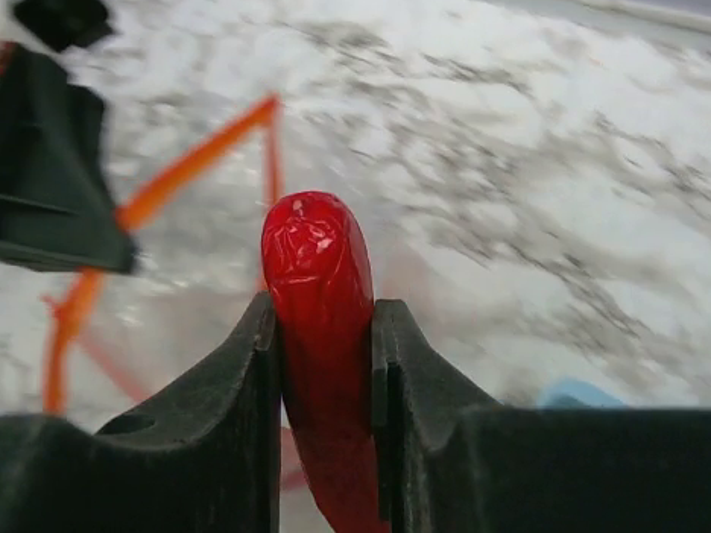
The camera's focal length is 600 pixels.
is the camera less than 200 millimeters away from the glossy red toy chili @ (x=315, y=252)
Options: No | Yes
Yes
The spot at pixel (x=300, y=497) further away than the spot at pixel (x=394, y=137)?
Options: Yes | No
No
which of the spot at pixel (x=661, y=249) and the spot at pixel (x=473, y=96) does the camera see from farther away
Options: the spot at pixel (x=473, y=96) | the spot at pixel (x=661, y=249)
the spot at pixel (x=473, y=96)
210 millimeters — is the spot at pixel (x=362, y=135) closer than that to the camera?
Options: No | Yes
No
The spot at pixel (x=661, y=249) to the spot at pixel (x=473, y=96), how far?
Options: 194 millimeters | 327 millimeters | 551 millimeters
194 millimeters
